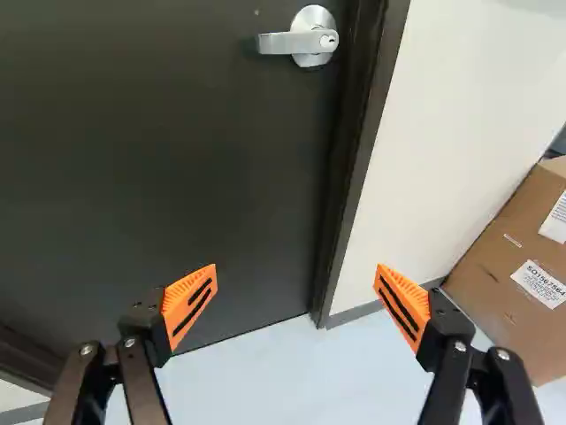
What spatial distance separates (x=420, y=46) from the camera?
326mm

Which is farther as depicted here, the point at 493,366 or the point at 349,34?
the point at 349,34

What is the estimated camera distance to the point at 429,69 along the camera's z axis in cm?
35.4

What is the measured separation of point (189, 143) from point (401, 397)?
1000 millimetres

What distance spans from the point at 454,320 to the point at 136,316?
0.17 m

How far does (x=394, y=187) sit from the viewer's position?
19.95 inches

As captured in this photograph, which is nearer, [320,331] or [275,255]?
[275,255]

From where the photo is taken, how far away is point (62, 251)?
1.363ft

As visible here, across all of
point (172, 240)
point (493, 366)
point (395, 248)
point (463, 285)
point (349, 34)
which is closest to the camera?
point (493, 366)

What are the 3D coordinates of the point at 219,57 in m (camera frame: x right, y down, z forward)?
(-0.108, -0.254, 0.323)

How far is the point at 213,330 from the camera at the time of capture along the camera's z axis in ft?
2.54

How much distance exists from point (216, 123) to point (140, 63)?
0.411 ft

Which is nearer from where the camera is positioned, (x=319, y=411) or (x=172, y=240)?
(x=172, y=240)

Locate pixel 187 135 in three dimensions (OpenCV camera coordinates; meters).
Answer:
(-0.180, -0.150, 0.368)

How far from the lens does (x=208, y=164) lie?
1.338ft

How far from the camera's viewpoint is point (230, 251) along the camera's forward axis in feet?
1.82

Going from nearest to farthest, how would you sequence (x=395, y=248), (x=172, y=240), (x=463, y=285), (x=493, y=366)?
(x=493, y=366) → (x=172, y=240) → (x=395, y=248) → (x=463, y=285)

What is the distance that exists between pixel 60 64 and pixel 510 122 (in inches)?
34.32

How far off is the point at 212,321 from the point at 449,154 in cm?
86.0

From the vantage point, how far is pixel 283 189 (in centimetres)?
49.8

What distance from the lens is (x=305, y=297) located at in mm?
839

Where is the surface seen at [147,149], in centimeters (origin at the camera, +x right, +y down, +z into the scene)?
(-24.5, -12.4, 36.0)

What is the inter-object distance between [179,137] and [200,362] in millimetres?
828
